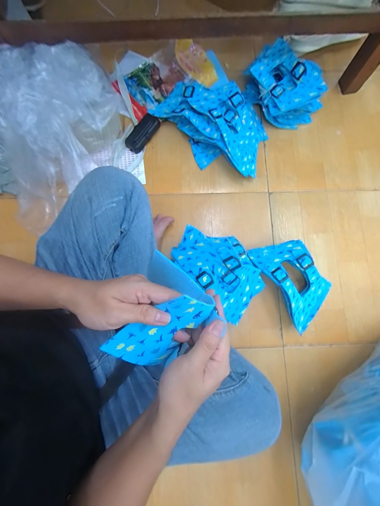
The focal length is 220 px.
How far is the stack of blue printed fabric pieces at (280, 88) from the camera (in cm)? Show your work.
Edges: (245, 70), (311, 122)
Real size ≈ 22.9 cm
Size in the image = √((311 - 245)² + (122 - 70)²) = 84 px
Distance from the camera = focal length · real size / size in the image = 220 · 22.9 / 84 = 60.0 cm
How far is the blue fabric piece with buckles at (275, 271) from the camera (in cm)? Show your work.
Edges: (248, 250), (302, 333)
Real size ≈ 23.9 cm
Size in the image = √((302 - 248)² + (333 - 250)²) = 99 px
Distance from the camera = focal length · real size / size in the image = 220 · 23.9 / 99 = 53.1 cm
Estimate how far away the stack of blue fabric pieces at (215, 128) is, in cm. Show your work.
Edges: (175, 85), (255, 175)
Real size ≈ 32.5 cm
Size in the image = √((255 - 175)² + (175 - 85)²) = 120 px
Distance from the camera = focal length · real size / size in the image = 220 · 32.5 / 120 = 59.6 cm
